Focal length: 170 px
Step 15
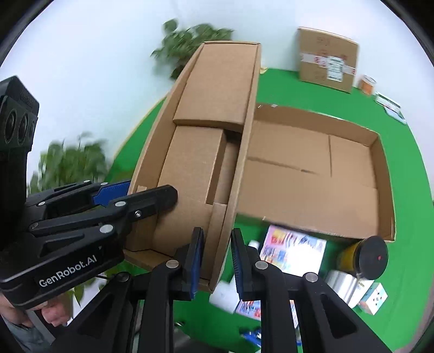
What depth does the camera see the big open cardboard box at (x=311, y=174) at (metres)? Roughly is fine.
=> 0.39 meters.
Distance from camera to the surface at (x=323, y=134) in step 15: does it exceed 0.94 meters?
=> No.
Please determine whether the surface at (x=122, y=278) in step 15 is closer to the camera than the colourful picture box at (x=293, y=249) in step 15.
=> Yes.
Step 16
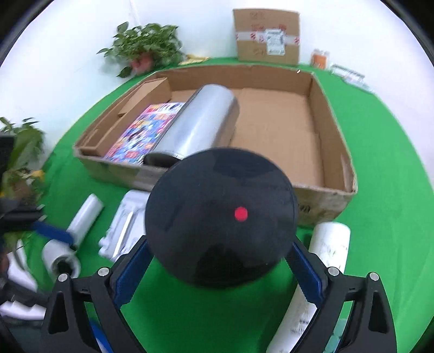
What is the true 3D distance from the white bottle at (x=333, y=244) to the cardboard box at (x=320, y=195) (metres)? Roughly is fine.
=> 0.05 meters.
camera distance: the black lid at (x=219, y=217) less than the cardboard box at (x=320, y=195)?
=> Yes.
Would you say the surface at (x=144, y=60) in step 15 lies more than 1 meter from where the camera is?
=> No.
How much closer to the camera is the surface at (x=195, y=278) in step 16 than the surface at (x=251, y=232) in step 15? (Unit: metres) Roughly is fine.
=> 0.29 meters.
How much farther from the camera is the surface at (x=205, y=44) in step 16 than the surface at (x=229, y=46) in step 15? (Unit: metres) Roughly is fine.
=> 0.48 meters.
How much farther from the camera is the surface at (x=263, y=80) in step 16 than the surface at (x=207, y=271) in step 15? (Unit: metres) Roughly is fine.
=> 0.20 meters.
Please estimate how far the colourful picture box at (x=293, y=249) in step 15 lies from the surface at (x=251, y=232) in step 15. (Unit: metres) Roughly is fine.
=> 0.11 meters.
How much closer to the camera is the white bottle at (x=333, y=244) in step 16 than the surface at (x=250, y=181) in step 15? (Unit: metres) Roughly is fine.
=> 0.29 meters.
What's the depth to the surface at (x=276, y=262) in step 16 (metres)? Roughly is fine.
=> 0.07 meters.
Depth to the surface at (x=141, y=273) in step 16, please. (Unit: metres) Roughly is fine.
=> 0.08 meters.
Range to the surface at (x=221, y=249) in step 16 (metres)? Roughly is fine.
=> 0.08 meters.
